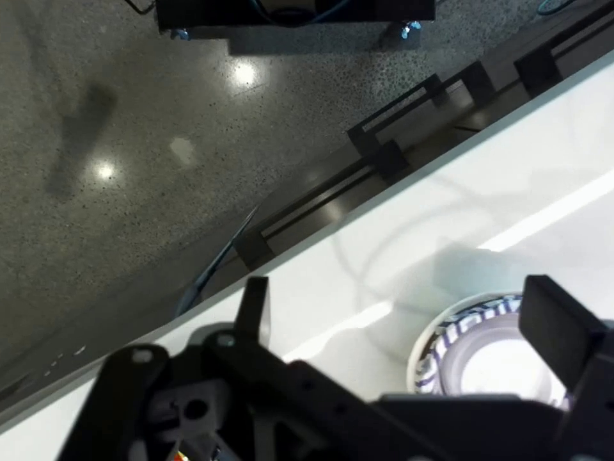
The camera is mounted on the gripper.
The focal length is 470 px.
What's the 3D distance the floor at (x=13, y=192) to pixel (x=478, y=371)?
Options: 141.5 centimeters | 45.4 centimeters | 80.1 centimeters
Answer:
141.5 centimeters
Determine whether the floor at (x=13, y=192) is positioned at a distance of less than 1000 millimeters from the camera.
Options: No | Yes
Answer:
No
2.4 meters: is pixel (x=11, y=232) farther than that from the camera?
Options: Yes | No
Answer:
No
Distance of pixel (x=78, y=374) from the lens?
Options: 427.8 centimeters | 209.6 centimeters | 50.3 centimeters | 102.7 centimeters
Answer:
50.3 centimeters
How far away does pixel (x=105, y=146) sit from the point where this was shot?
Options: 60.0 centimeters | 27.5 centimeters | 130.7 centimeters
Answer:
130.7 centimeters
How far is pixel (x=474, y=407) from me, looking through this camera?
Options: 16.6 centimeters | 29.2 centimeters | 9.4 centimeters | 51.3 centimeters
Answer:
9.4 centimeters
